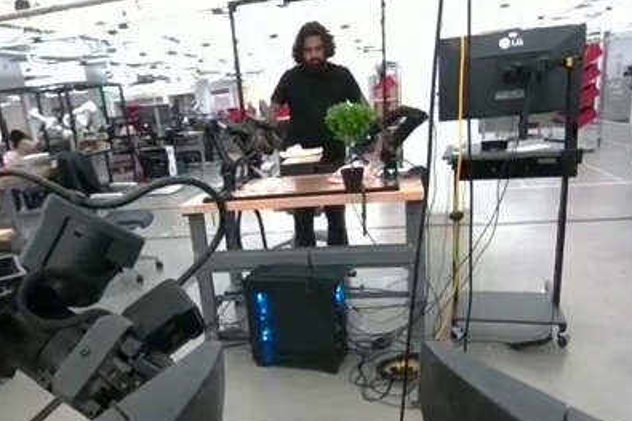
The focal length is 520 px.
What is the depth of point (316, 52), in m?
2.752
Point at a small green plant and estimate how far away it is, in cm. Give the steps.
Location: (351, 116)
Opposite edges: (335, 135), (365, 104)
Size in pixels = √((365 - 335)² + (135 - 104)²) = 43 px
True size ≈ 20.2 cm
Distance from the camera = focal length · true size / size in pixels = 520 · 20.2 / 43 = 244.3 cm
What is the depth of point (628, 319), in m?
2.802
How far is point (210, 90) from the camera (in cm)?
545.7
